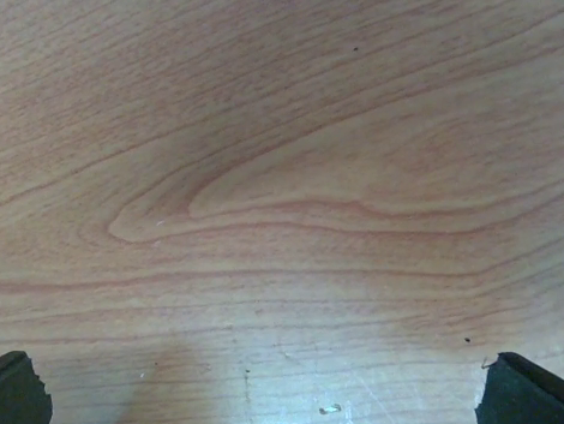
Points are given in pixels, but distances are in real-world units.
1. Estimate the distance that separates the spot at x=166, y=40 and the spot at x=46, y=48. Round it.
4 centimetres.
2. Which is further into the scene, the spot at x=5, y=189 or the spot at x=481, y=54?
The spot at x=5, y=189.
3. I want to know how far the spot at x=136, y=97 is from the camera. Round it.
13 centimetres.
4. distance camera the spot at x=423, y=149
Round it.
12 centimetres.
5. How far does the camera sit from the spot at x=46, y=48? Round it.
13 centimetres.
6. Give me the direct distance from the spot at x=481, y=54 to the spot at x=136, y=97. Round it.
9 centimetres.
